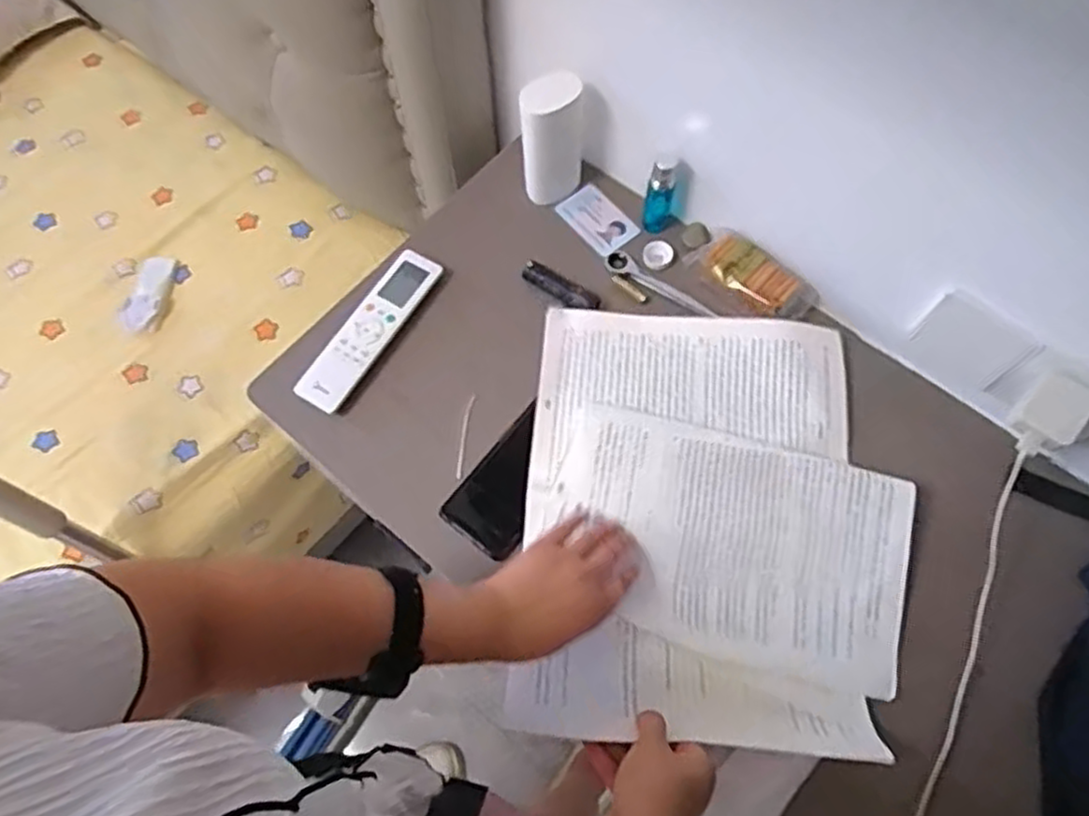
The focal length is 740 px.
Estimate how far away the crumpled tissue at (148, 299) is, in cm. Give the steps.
Endpoints: (164, 257), (133, 332)
True size ≈ 11.4 cm
Size in the image = √((164 - 133)² + (332 - 257)²) = 81 px
Distance from the camera = focal length × true size / size in the image = 740 × 11.4 / 81 = 104.1 cm
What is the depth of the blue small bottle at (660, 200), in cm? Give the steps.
Endpoints: (663, 158), (656, 233)
True size ≈ 7.9 cm
Size in the image = √((663 - 656)² + (233 - 158)²) = 75 px
Distance from the camera = focal length × true size / size in the image = 740 × 7.9 / 75 = 77.9 cm
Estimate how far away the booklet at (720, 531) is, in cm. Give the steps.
Endpoints: (708, 318), (708, 744)
True size ≈ 38.4 cm
Size in the image = 744 - 318 = 426 px
Distance from the camera = focal length × true size / size in the image = 740 × 38.4 / 426 = 66.7 cm
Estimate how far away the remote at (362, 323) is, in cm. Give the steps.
Endpoints: (426, 257), (312, 405)
True size ≈ 19.2 cm
Size in the image = √((426 - 312)² + (405 - 257)²) = 187 px
Distance from the camera = focal length × true size / size in the image = 740 × 19.2 / 187 = 76.0 cm
